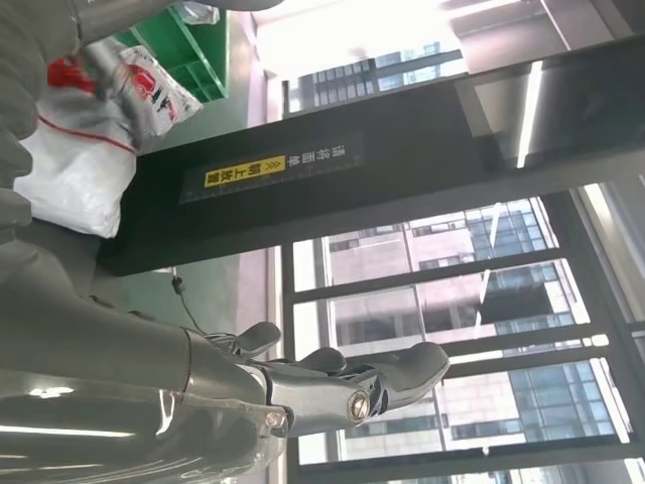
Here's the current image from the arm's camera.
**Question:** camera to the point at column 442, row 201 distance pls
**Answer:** ~42.4 cm

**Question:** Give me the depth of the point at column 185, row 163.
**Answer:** ~52.8 cm

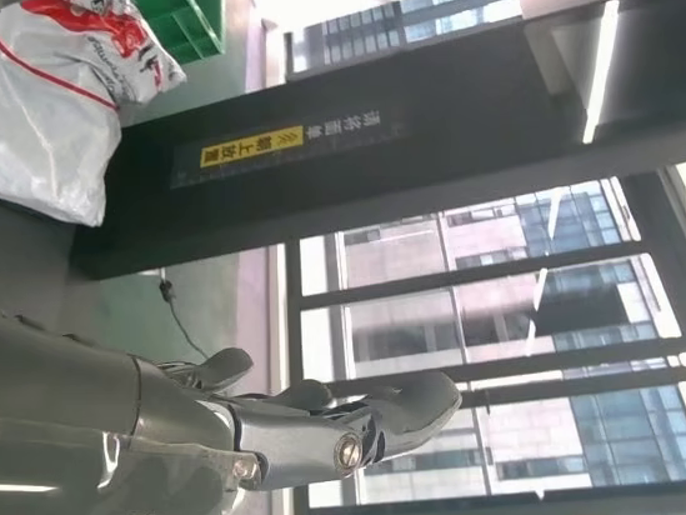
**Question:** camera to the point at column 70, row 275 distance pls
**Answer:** ~46.2 cm

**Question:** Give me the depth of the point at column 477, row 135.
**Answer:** ~42.0 cm

